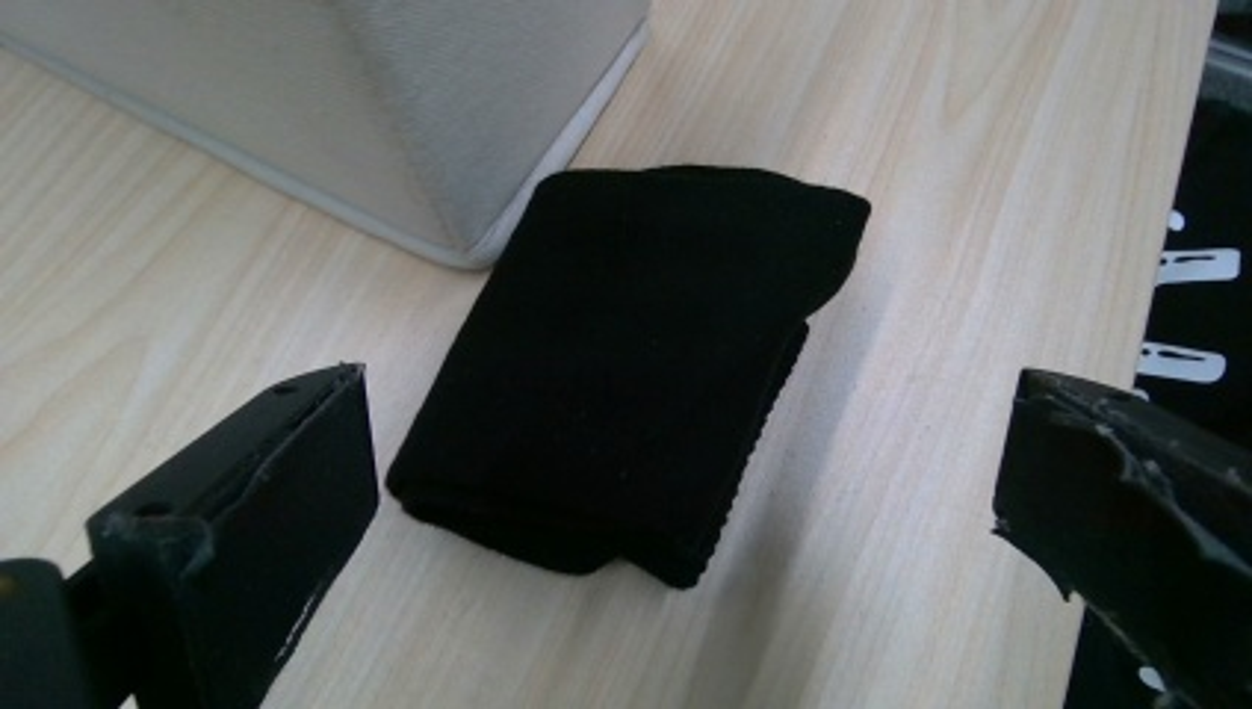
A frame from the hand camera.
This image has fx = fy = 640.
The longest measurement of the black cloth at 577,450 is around 110 millimeters.
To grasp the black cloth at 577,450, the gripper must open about 76 millimeters.
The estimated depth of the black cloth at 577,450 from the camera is 144 millimeters.
